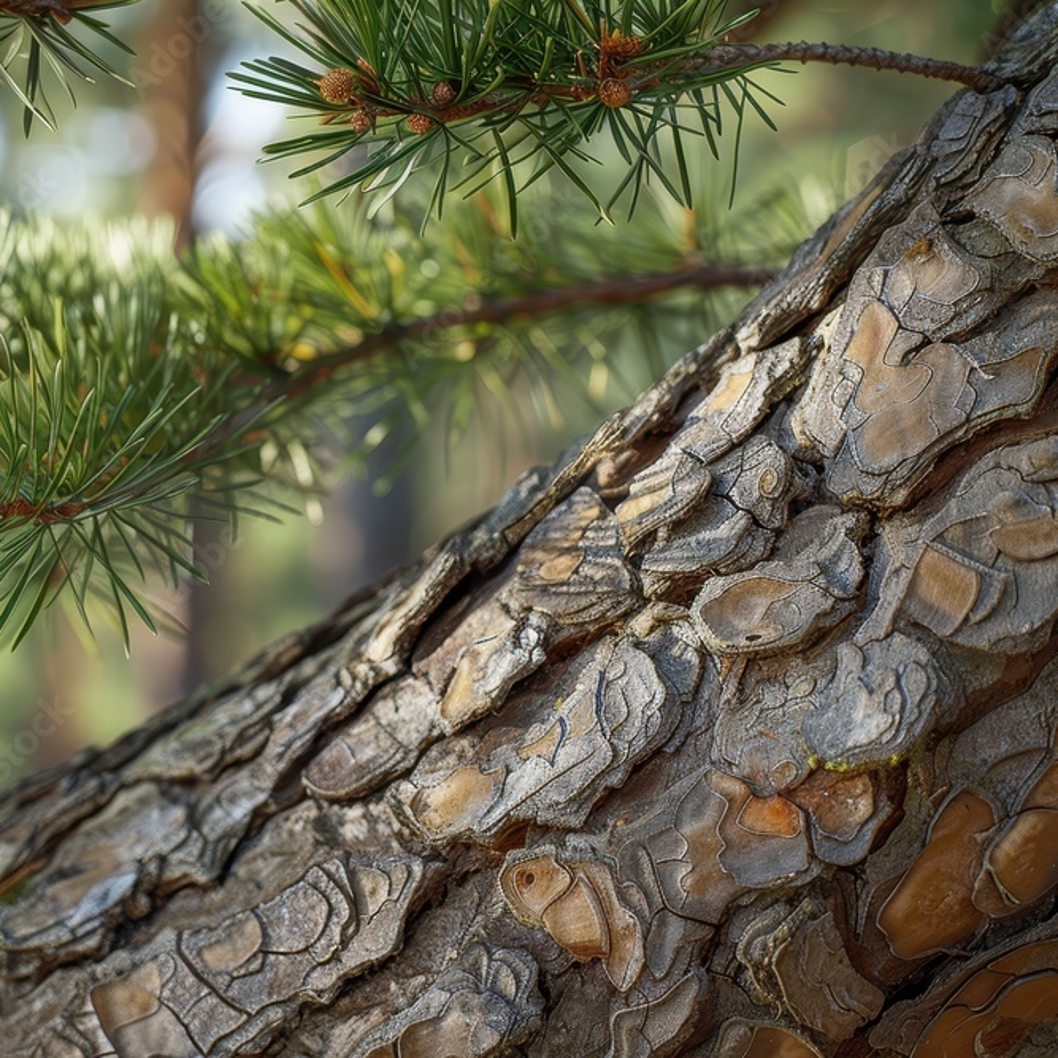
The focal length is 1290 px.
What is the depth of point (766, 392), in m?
0.356
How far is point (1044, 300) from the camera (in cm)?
33.6
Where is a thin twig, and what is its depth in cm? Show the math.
Location: (689, 65)
Edge pixels: (370, 108), (998, 80)
Size in the image = sqrt((998 - 370)^2 + (108 - 80)^2) = 629 px
Real size: about 17.0 cm
Distance = focal length * real size / size in the image = 1290 * 17.0 / 629 = 34.9 cm
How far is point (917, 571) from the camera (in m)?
0.331
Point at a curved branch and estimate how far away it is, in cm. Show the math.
Location: (530, 308)
Edge pixels: (278, 394), (773, 270)
Size in the image = sqrt((773 - 278)^2 + (394 - 270)^2) = 510 px
Real size: about 21.2 cm
Distance = focal length * real size / size in the image = 1290 * 21.2 / 510 = 53.6 cm
